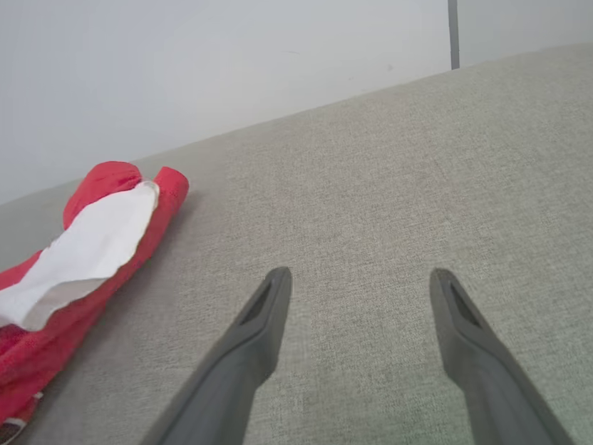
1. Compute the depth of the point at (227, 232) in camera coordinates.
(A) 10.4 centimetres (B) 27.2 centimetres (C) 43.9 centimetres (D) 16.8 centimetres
(B) 27.2 centimetres
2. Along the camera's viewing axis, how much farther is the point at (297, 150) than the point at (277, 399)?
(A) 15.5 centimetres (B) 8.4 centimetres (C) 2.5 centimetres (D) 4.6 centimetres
(A) 15.5 centimetres
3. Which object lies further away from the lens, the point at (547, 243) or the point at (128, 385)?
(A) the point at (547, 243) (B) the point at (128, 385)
(B) the point at (128, 385)
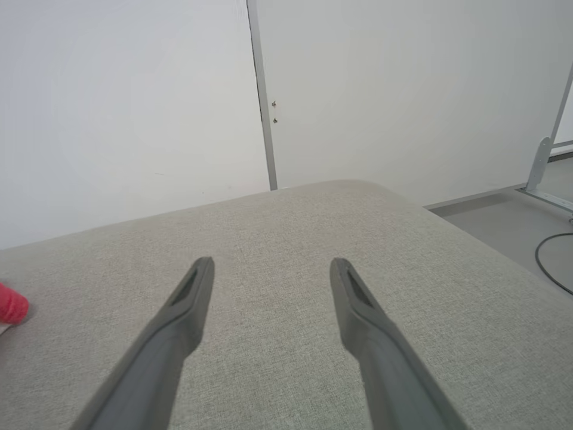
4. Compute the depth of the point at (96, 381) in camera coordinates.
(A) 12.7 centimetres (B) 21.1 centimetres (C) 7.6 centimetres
(B) 21.1 centimetres
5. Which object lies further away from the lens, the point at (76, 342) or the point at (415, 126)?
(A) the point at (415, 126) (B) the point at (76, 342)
(A) the point at (415, 126)
